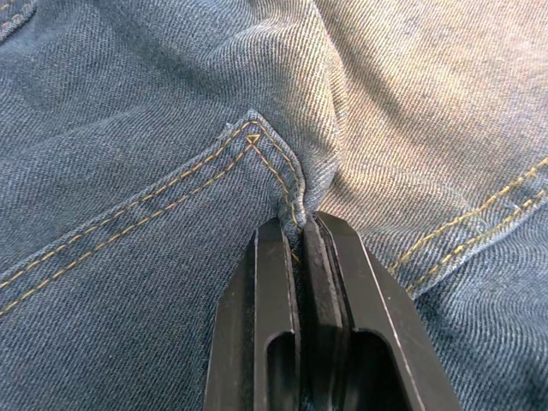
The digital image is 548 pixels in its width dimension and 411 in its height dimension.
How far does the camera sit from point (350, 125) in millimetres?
105

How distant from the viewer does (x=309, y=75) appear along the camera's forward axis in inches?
3.76

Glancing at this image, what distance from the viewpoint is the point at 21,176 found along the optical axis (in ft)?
0.324

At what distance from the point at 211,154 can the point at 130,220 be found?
3.0cm

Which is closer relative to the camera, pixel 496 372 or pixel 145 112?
pixel 496 372

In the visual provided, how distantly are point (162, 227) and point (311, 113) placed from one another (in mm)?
53

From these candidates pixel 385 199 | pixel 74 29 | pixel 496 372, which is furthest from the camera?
pixel 74 29

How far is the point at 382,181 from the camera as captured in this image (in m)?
0.099

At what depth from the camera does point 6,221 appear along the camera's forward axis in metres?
0.095

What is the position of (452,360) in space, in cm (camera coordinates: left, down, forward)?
(-4.2, 3.7, 7.8)

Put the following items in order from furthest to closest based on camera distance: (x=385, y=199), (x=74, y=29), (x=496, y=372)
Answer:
(x=74, y=29) → (x=385, y=199) → (x=496, y=372)

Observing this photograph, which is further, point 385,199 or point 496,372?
point 385,199

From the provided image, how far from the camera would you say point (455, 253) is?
8.5 centimetres

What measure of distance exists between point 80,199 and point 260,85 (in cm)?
6.3

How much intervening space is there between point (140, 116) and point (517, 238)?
118mm

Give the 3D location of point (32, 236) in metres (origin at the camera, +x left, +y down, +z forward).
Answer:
(0.069, 0.010, 0.094)

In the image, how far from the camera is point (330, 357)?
0.199ft

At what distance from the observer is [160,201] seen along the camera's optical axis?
0.097m

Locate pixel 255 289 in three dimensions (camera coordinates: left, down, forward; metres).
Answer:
(0.004, 0.017, 0.064)

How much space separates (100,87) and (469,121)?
12.3 cm

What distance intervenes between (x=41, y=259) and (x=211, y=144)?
57mm

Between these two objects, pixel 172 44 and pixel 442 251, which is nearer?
pixel 442 251

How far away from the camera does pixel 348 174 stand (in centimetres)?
9.9
